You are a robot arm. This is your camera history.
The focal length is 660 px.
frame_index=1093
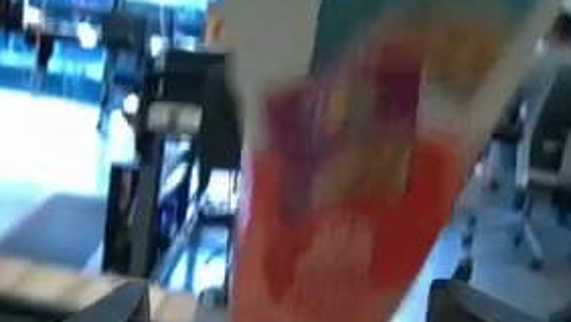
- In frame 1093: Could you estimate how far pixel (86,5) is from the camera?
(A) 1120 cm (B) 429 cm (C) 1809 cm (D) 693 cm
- B
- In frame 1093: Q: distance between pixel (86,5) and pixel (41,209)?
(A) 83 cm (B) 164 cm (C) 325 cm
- B
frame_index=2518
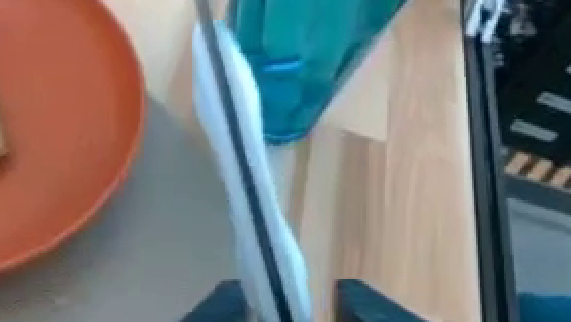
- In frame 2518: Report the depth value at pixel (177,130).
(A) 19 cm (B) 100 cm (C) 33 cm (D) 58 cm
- C
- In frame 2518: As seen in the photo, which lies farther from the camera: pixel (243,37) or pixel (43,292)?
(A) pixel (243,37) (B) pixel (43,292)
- A
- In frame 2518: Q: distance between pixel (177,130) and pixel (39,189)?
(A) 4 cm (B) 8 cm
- B
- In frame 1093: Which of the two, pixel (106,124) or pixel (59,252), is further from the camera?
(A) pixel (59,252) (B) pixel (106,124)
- B
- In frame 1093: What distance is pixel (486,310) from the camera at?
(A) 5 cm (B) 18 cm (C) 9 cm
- C
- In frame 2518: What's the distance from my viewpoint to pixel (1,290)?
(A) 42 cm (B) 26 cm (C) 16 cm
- B
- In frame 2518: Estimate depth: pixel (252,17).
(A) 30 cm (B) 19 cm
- A
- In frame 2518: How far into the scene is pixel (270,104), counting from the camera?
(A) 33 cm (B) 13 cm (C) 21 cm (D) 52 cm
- A
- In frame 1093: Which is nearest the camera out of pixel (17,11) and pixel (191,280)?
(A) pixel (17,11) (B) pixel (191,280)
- B
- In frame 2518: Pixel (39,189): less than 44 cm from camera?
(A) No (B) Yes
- B
